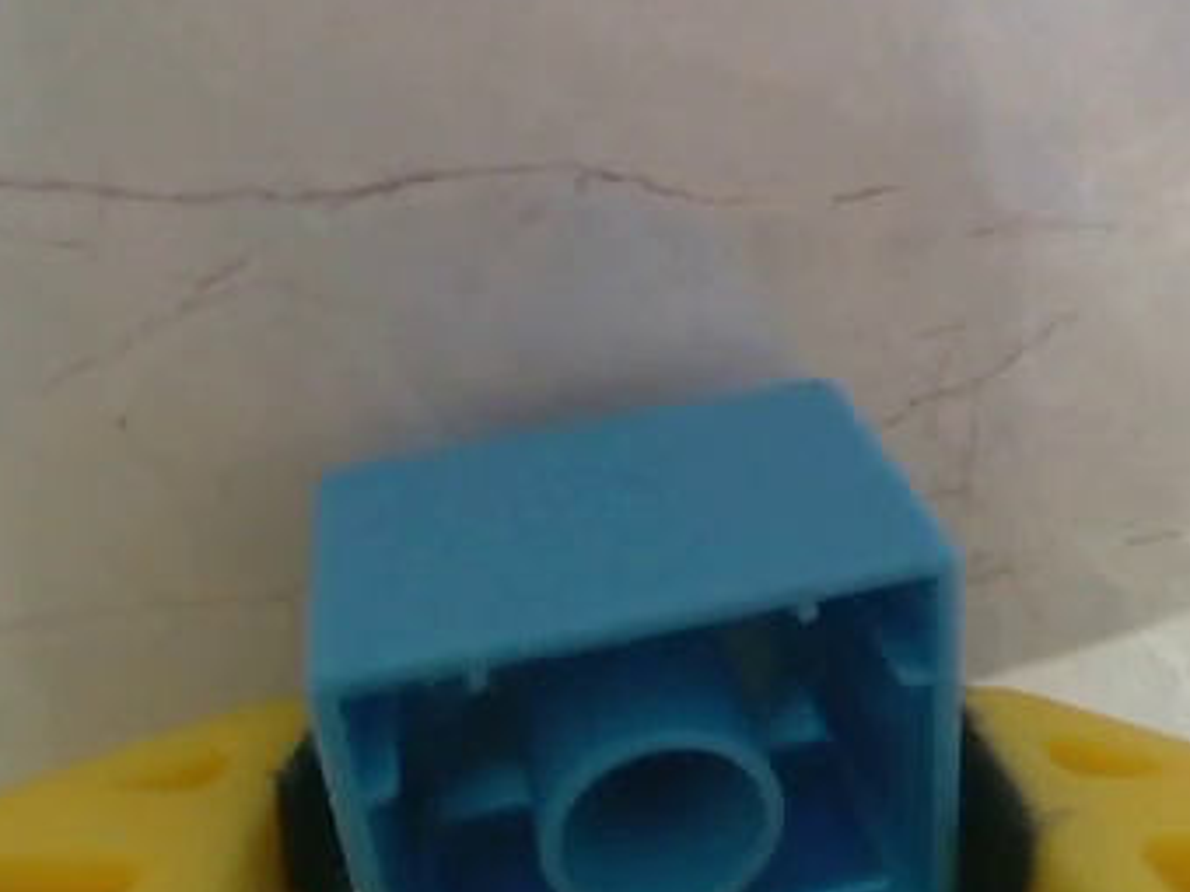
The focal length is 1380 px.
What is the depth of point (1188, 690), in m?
0.11
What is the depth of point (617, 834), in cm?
7.7
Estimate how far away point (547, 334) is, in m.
0.09
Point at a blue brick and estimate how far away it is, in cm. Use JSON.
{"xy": [712, 596], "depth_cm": 6.8}
